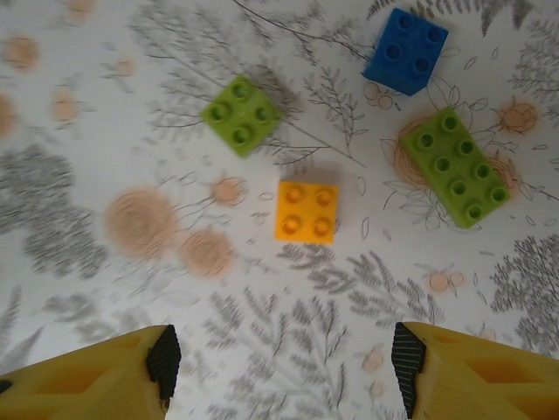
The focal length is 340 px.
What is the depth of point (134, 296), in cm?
20.1
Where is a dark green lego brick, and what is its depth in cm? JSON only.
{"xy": [441, 148], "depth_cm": 18.8}
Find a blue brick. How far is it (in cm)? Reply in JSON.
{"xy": [403, 63], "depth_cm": 17.5}
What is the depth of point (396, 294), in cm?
20.4
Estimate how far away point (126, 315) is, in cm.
20.2
